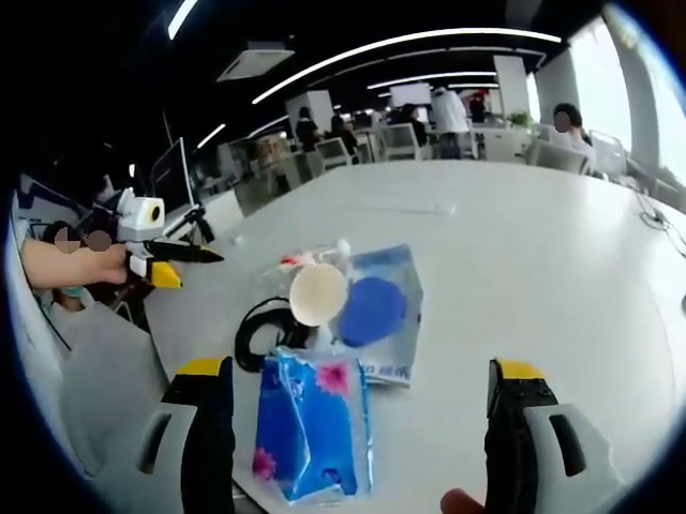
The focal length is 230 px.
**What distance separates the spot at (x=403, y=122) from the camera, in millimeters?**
~2372 mm

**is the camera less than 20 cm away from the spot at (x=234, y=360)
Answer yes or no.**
No

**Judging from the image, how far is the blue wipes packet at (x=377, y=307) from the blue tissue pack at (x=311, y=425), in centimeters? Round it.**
~16 cm

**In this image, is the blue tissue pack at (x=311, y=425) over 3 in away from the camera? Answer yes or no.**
Yes

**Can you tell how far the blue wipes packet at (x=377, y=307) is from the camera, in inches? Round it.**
~11 in

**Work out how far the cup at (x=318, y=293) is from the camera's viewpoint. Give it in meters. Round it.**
~0.26 m

